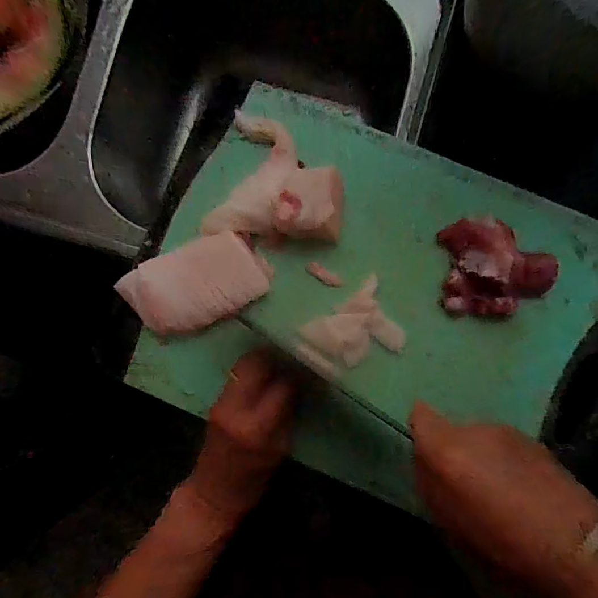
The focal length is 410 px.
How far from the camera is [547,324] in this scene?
1.176 feet

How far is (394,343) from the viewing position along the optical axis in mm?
365

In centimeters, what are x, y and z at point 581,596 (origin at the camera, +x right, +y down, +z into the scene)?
(13.6, 14.3, 19.8)

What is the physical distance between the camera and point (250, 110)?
0.37 metres

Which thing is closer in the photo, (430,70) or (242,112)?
(242,112)

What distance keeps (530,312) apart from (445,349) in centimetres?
7.9

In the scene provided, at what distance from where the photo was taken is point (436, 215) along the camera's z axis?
0.37 metres

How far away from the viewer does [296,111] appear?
370 mm

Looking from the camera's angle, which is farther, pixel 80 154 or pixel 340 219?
pixel 80 154

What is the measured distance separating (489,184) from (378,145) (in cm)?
10.3

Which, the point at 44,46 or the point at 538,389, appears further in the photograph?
the point at 44,46

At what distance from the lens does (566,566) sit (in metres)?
0.20

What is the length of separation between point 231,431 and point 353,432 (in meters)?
0.11

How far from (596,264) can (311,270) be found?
0.806 feet

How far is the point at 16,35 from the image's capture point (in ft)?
1.56

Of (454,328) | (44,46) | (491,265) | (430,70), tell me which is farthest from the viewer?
(44,46)

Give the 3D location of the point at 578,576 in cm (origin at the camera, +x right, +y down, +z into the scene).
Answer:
(13.6, 13.5, 20.1)

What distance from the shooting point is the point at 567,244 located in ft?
1.16

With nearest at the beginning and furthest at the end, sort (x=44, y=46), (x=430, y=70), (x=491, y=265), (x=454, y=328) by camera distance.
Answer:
(x=491, y=265), (x=454, y=328), (x=430, y=70), (x=44, y=46)

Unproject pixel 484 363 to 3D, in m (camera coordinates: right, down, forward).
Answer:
(0.164, 0.058, 0.365)

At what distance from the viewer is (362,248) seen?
0.37 m

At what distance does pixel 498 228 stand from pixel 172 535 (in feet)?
1.12

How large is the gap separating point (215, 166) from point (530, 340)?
1.047ft
